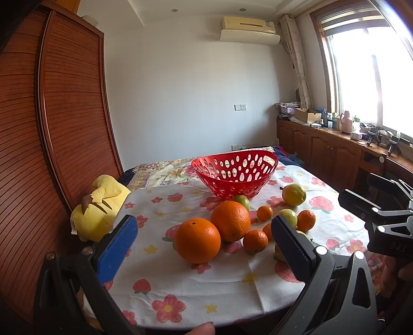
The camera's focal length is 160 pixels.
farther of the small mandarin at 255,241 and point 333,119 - point 333,119
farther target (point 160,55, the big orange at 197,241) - point 160,55
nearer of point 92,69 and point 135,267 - point 135,267
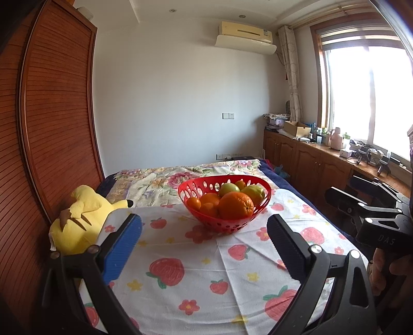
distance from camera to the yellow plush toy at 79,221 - 459 millimetres
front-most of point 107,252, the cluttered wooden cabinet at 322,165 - point 107,252
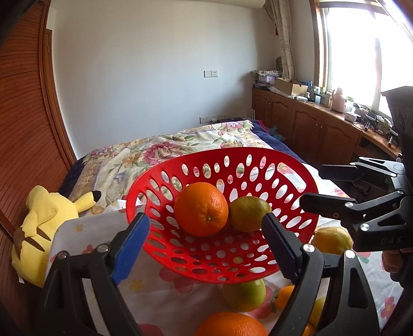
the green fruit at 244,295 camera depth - 125 millimetres
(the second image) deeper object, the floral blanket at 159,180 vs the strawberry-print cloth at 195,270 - the floral blanket
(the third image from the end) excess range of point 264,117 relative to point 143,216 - 1744 millimetres
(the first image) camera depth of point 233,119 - 2141 millimetres
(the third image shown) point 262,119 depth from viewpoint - 1952 millimetres
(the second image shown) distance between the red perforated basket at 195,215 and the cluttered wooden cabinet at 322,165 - 1459 millimetres
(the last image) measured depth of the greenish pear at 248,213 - 214 millimetres
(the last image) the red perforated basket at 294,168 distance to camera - 220 millimetres
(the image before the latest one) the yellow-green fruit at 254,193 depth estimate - 376 millimetres
